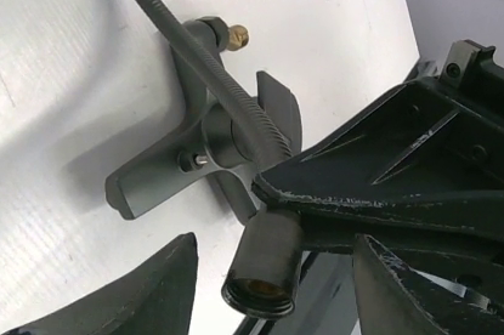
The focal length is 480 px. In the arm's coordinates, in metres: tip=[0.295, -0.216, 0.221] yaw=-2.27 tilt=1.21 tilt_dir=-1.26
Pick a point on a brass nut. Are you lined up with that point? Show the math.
Brass nut: at (237, 33)
Spot straight below the gripper: (274, 244)
Gap right in the image ≈ 0.180 m (as if seen from straight overhead; perspective puts the point's pixel left of the landing spot)
Gap up in the image ≈ 0.157 m
Image right, in the arm's axes = (cos(yaw), sin(yaw)) = (cos(-2.27), sin(-2.27)) = (-0.644, -0.765)
Image up, in the arm's axes = (-sin(yaw), cos(yaw)) = (0.765, -0.644)
Move = gap right × image right + gap up × image up = 0.180 × (-0.644, -0.765) + 0.157 × (0.765, -0.644) = (0.004, -0.239) m
New position = tip + move = (0.295, -0.216) + (0.004, -0.239) = (0.299, -0.455) m
Distance to move = √(0.004² + (-0.239)²) = 0.239 m
Lined up (within 0.02 m)? 0.239 ≥ 0.02, so no
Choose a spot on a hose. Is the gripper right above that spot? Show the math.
Hose: at (267, 146)
Spot straight below the gripper: (274, 244)
Gap right in the image ≈ 0.029 m
Gap up in the image ≈ 0.036 m
Image right, in the arm's axes = (cos(yaw), sin(yaw)) = (cos(-2.27), sin(-2.27)) = (-0.644, -0.765)
Image up, in the arm's axes = (-sin(yaw), cos(yaw)) = (0.765, -0.644)
Move = gap right × image right + gap up × image up = 0.029 × (-0.644, -0.765) + 0.036 × (0.765, -0.644) = (0.009, -0.045) m
New position = tip + move = (0.295, -0.216) + (0.009, -0.045) = (0.304, -0.261) m
Distance to move = √(0.009² + (-0.045)²) = 0.046 m
Lined up (within 0.02 m)? 0.046 ≥ 0.02, so no
